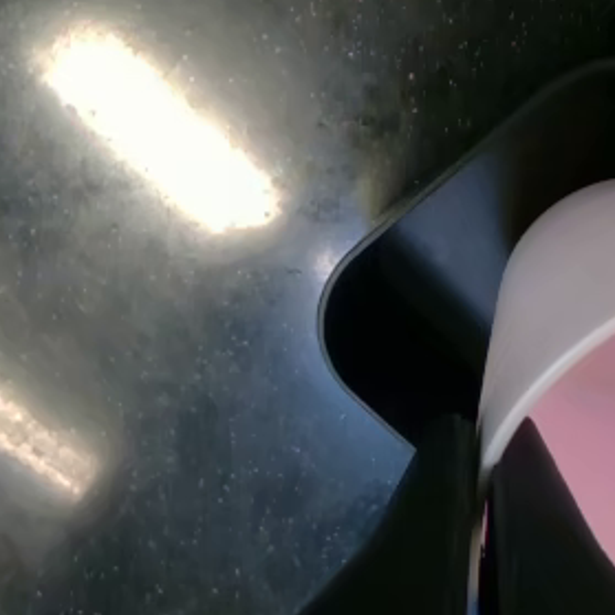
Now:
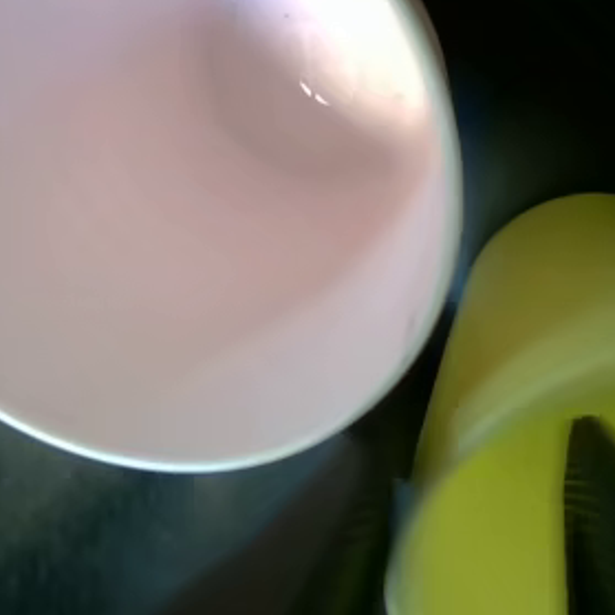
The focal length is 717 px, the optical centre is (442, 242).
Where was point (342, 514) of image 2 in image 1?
on the gripper
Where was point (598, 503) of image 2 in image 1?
on the gripper
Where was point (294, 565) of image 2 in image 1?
on the gripper
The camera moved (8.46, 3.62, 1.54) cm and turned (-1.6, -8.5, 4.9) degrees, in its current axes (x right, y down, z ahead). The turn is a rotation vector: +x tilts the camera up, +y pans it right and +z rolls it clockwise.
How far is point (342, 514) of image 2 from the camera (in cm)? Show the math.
Match in image 1: it moves with the camera, so can't triangulate
Estimated depth ~ 7.7 cm
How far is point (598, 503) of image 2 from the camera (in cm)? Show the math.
Match in image 1: it moves with the camera, so can't triangulate
Estimated depth ~ 7.7 cm
